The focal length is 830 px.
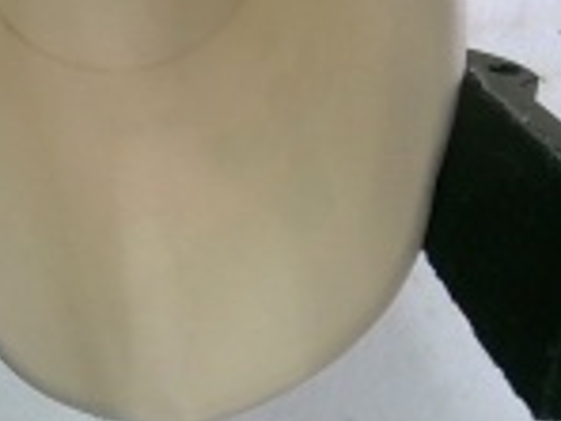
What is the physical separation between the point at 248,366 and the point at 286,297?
12mm

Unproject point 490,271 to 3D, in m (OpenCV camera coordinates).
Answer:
(0.024, 0.007, 0.103)

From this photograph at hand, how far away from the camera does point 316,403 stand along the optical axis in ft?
0.716

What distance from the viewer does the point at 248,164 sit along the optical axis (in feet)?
0.466

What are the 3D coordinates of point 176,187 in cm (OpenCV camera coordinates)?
(-1.8, -0.4, 14.1)

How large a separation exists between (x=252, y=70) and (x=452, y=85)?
4.9cm

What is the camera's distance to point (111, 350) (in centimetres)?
11.2

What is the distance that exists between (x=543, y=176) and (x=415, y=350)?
141mm

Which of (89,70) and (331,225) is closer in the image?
(331,225)

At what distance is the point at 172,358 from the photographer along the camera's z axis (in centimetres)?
11.7

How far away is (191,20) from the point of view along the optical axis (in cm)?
15.4

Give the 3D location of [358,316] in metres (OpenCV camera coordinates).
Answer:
(0.010, 0.014, 0.118)

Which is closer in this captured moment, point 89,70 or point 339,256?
point 339,256

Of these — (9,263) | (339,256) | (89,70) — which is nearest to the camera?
(9,263)

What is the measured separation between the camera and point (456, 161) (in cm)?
11.0

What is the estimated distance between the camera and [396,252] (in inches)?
4.61

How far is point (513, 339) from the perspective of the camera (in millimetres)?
100

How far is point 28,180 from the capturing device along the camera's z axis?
11.8 centimetres

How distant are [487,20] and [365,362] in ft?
0.389

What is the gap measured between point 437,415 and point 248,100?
11.1cm

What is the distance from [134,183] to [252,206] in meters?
0.021

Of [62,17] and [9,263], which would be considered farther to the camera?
[62,17]

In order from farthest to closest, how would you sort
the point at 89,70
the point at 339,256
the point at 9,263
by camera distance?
the point at 89,70
the point at 339,256
the point at 9,263
